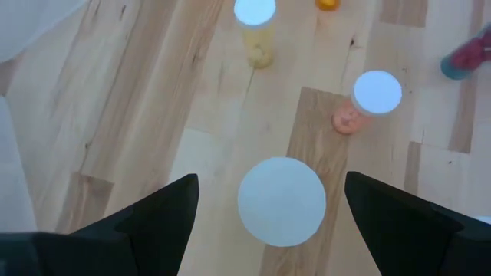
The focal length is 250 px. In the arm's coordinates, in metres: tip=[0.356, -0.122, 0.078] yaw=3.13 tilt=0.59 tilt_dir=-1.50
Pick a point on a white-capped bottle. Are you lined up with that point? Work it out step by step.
White-capped bottle: at (259, 54)
Where the gripper would land: (269, 186)
Gap right in the picture ≈ -0.005 m
Gap up in the picture ≈ 0.104 m
Picture right, in the arm's axes = (cos(yaw), sin(yaw)) = (cos(3.13), sin(3.13)) = (-1.000, 0.012)
Picture up, in the arm's axes = (-sin(yaw), cos(yaw)) = (-0.012, -1.000)
Move = gap right × picture right + gap up × picture up = -0.005 × (-1.000, 0.012) + 0.104 × (-0.012, -1.000) = (0.004, -0.104) m
Goal = tip + move = (0.356, -0.122) + (0.004, -0.104) = (0.360, -0.226) m
Distance to move = √(0.004² + (-0.104)²) = 0.104 m
Lined up (within 0.02 m)? 0.104 ≥ 0.02, so no
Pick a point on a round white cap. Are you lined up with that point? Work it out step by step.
Round white cap: at (281, 194)
Where the gripper would land: (269, 186)
Gap right in the picture ≈ 0.006 m
Gap up in the picture ≈ -0.004 m
Picture right, in the arm's axes = (cos(yaw), sin(yaw)) = (cos(3.13), sin(3.13)) = (-1.000, 0.012)
Picture up, in the arm's axes = (-sin(yaw), cos(yaw)) = (-0.012, -1.000)
Move = gap right × picture right + gap up × picture up = 0.006 × (-1.000, 0.012) + (-0.004) × (-0.012, -1.000) = (-0.006, 0.004) m
Goal = tip + move = (0.356, -0.122) + (-0.006, 0.004) = (0.350, -0.118) m
Distance to move = √((-0.006)² + 0.004²) = 0.007 m
Lined up (within 0.02 m)? 0.007 < 0.02, so yes
